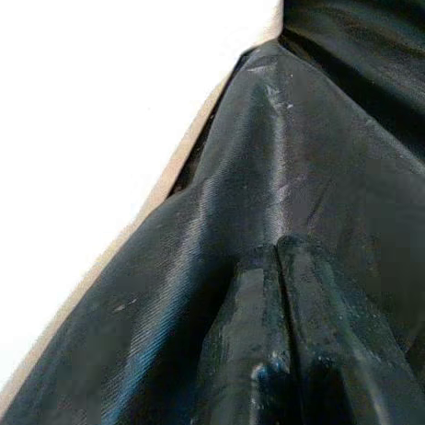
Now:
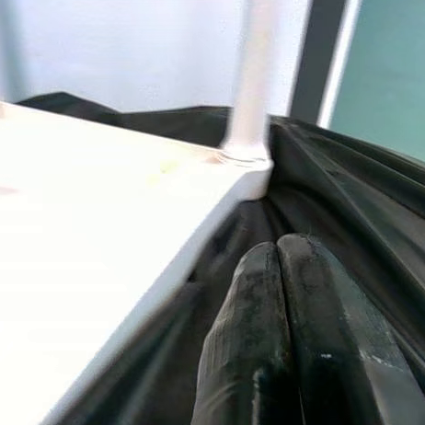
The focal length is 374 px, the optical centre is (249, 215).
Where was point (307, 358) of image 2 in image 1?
on the gripper
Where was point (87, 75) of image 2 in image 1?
out of view
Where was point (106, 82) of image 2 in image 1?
out of view
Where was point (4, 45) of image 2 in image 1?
out of view
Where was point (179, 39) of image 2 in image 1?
out of view
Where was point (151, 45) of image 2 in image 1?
out of view
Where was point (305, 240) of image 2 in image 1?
on the gripper
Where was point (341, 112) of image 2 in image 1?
out of view
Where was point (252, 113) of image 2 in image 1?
out of view
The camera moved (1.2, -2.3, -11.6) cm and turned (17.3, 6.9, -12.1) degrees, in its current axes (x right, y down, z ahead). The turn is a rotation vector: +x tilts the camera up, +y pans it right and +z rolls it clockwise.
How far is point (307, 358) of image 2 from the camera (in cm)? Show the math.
In image 1: it moves with the camera, so can't triangulate
Estimated depth: about 5.9 cm
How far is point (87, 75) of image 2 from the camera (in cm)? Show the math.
In image 1: out of view, so can't triangulate
Estimated depth: about 52.7 cm
